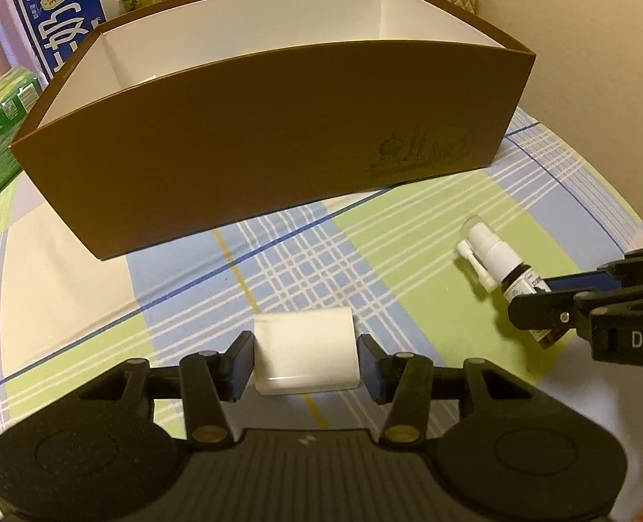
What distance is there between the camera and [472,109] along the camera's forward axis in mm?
196

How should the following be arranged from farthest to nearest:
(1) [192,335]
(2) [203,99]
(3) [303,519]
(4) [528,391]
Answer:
(1) [192,335]
(2) [203,99]
(4) [528,391]
(3) [303,519]

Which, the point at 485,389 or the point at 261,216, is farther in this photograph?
the point at 261,216

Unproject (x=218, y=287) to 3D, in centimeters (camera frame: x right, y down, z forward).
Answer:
(-6.5, 1.7, 20.1)

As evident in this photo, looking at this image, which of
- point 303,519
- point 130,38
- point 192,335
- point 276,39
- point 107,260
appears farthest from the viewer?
point 276,39

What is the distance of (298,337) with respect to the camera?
0.502 feet

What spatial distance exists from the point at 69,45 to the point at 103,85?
9.1 cm

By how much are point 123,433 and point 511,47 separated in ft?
0.99

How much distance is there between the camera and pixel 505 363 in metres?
0.17

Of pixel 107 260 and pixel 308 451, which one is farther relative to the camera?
pixel 107 260

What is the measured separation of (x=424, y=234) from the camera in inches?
8.80

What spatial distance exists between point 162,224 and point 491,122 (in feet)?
0.82

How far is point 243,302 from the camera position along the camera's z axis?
0.20 meters

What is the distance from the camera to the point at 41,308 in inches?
7.29

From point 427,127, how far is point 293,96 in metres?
0.10

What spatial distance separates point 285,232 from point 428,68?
5.56 inches

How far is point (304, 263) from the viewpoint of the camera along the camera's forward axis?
8.28 inches

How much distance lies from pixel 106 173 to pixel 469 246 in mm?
216

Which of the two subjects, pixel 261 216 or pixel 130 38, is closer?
pixel 261 216

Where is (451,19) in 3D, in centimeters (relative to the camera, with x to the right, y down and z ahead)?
(12.3, -22.2, 22.5)

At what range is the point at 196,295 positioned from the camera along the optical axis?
0.650ft

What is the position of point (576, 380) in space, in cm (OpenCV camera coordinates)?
(17.3, 8.0, 16.1)

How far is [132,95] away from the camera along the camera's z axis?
0.12m
